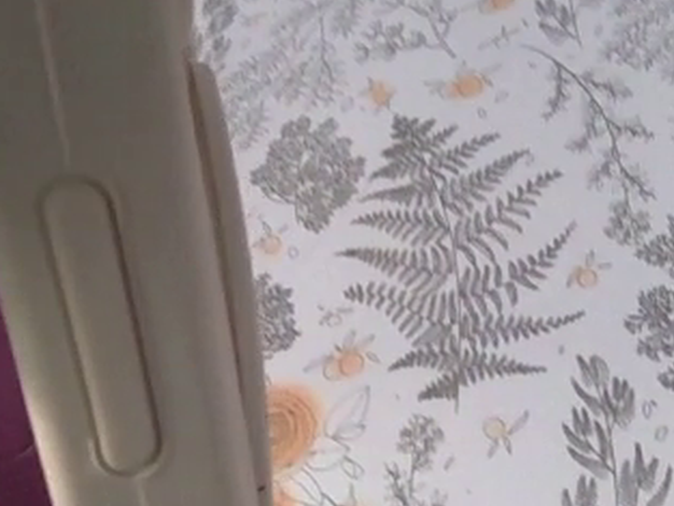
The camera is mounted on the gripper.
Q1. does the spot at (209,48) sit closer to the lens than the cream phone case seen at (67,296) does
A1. No

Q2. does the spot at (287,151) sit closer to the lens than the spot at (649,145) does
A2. No

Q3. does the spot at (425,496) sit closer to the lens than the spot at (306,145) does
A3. Yes

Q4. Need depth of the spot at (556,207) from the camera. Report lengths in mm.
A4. 402

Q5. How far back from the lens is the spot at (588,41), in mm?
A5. 451

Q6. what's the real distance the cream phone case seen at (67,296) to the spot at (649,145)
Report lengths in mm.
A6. 384

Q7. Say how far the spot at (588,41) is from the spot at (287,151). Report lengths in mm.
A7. 151

